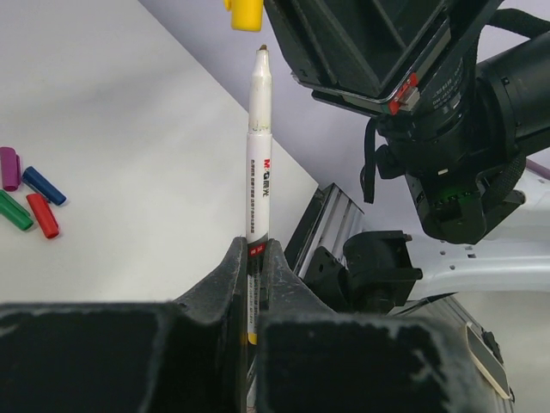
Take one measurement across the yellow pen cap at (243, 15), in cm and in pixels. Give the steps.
True span ≈ 1.1 cm
Edge pixels: (231, 15), (262, 15)
Span in the image = 262 - 231 = 31 px
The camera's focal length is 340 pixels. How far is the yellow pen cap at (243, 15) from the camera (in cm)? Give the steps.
Depth = focal length · true span / span in the image = 340 · 1.1 / 31 = 12.1 cm
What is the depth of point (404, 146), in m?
0.23
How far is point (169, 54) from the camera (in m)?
0.55
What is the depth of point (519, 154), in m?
0.23
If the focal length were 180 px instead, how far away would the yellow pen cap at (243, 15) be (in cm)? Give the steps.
Depth = focal length · true span / span in the image = 180 · 1.1 / 31 = 6.4 cm
